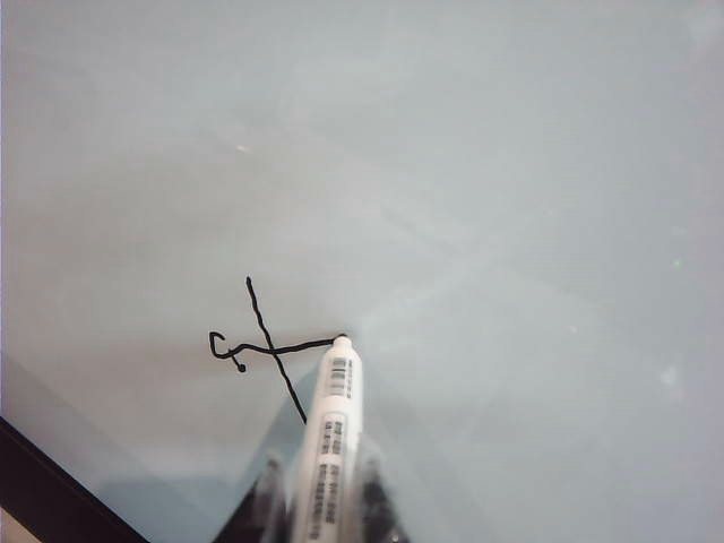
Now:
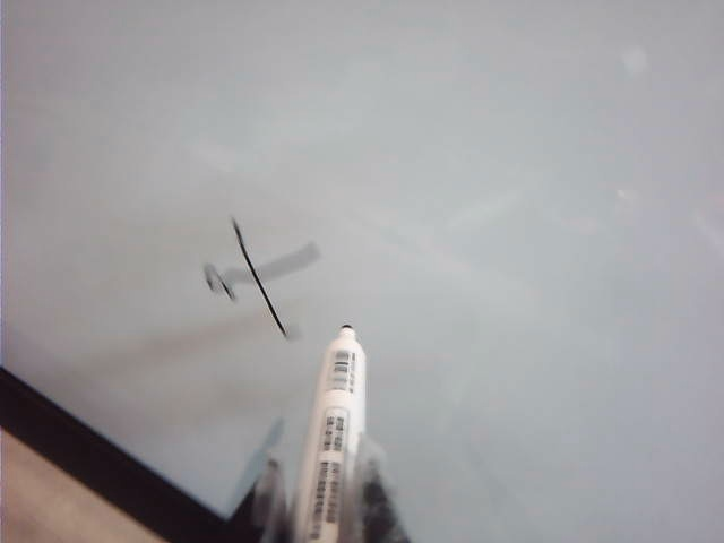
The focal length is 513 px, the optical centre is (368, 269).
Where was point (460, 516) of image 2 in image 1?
out of view
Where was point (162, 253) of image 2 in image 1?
[153, 303]
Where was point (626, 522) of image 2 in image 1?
out of view
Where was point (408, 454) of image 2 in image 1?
out of view
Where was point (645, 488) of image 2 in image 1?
out of view
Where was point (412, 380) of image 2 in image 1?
[476, 507]
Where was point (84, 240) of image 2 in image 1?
[59, 274]
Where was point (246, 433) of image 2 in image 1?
hidden
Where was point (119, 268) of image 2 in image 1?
[101, 313]
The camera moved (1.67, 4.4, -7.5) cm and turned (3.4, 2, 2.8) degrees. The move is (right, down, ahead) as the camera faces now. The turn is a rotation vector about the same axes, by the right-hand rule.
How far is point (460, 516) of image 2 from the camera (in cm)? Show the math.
Match in image 1: out of view, so can't triangulate
Estimated depth ~ 27.8 cm
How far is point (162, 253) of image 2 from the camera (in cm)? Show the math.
Match in image 1: (153, 303)
Lens distortion: small
Without the rotation = (153, 303) rotated by (-3.4, -2, -2.8) degrees = (133, 346)
Disparity in y = 346 - 253 = 93 px
Pixels from centre = 346 - 269 = 77 px
Depth = (focal length * move down - pixels from centre * move ahead) / disparity = (513 * 4.4 - 77 * (-7.5)) / 93 = (2257.2 - (-577.5)) / 93 = 2834.7 / 93 = 30.5 cm
